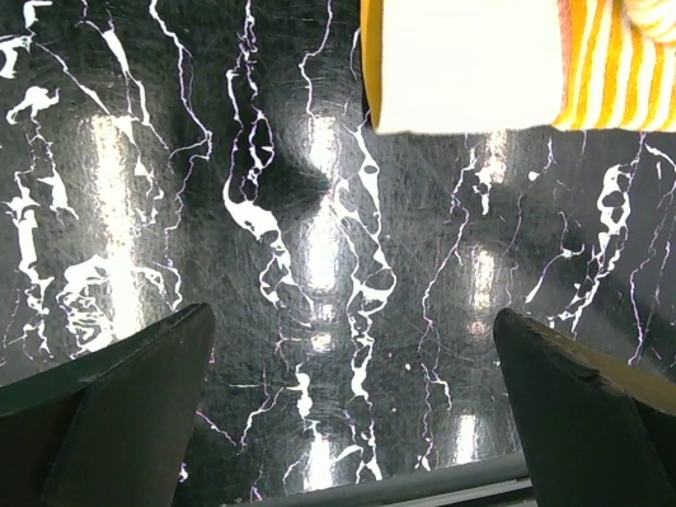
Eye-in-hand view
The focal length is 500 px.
> Of the two, point (60, 113) and point (297, 220), which is closest to the camera?
point (60, 113)
> Quick one: point (93, 257) nearer the lens than point (366, 386)? Write 1 for yes and 0 for no.
1
> Range to point (516, 459)? Answer in millimeters. A rough figure will do.
343 mm
> What is the distance between the camera and point (629, 268)? Answer in millimeters. A rough figure will do.
316 mm
> What's the depth to point (488, 52)? Answer in millimeters. A rough figure will do.
223 mm
> How far are point (297, 220) and point (516, 459) from each other? Answer in millimeters. A rough figure will do.
237 mm
